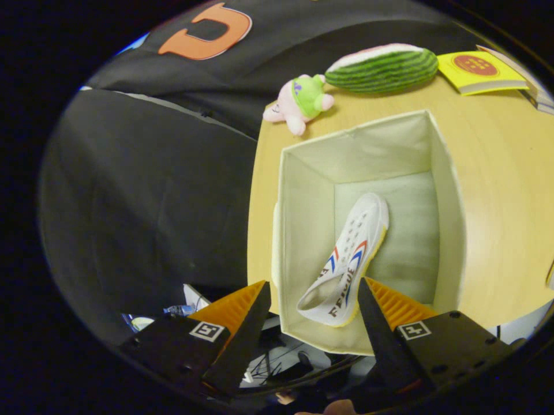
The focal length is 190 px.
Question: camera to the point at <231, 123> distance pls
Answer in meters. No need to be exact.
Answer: 0.86 metres

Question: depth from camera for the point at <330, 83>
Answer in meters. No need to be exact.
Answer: 0.36 metres

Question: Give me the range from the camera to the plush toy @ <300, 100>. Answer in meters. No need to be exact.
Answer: 0.38 metres

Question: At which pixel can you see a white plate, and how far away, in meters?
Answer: I can't find the white plate in this picture.

